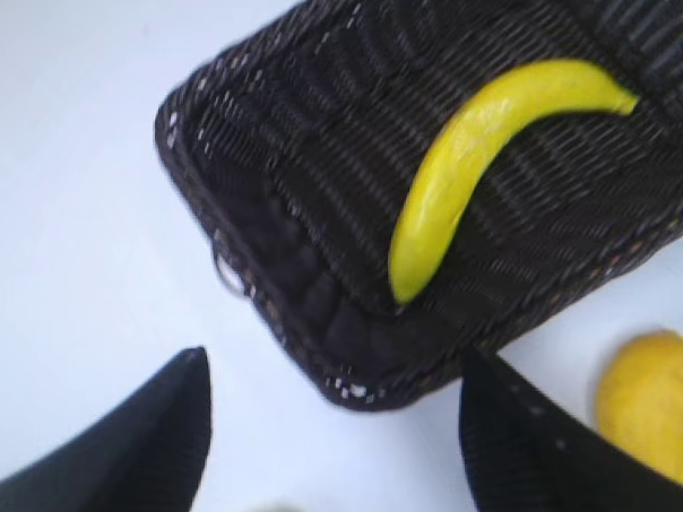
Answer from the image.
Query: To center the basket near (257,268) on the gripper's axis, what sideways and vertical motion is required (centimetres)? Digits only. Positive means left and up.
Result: [3.7, -3.8]
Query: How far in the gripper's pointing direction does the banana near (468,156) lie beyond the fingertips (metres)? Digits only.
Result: 0.197
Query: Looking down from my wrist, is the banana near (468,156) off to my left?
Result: No
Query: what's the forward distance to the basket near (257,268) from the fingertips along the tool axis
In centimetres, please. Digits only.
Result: 15.7
